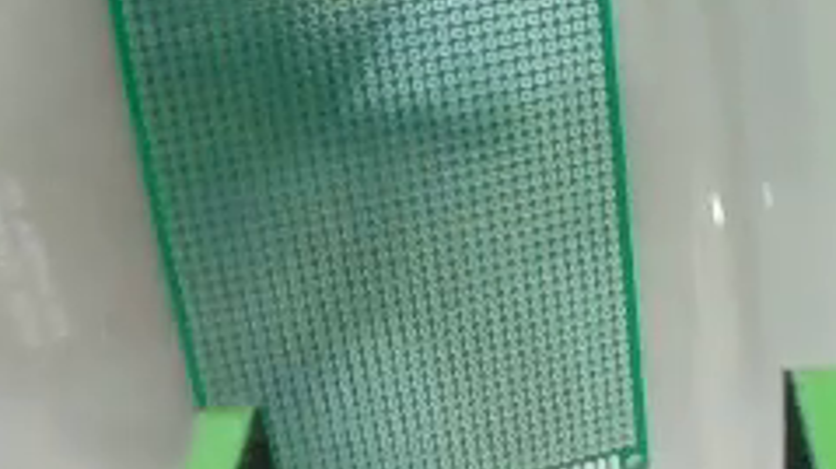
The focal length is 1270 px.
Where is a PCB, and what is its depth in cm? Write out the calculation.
Location: (376, 190)
Opposite edges: (159, 242), (624, 162)
Span in pixels = √((624 - 159)² + (242 - 162)²) = 472 px
Actual span ≈ 8.1 cm
Depth = focal length · actual span / span in pixels = 1270 · 8.1 / 472 = 21.8 cm
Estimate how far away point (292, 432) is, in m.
0.220
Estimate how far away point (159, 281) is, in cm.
20.8
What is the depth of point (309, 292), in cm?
21.4
